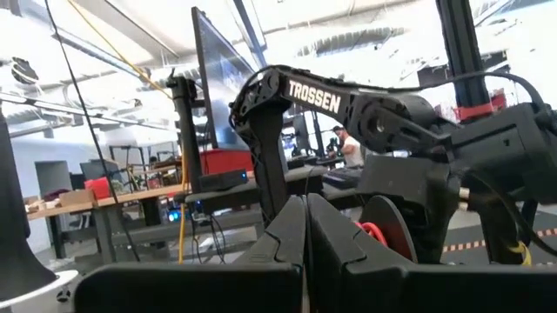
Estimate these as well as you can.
> Say which is nearer to the lens: pixel (23, 205) or pixel (164, 119).
pixel (23, 205)
> Say the depth of pixel (203, 273). Use feet.
about 0.1 feet
> depth from camera for pixel (317, 39)
Use feet.
about 13.5 feet
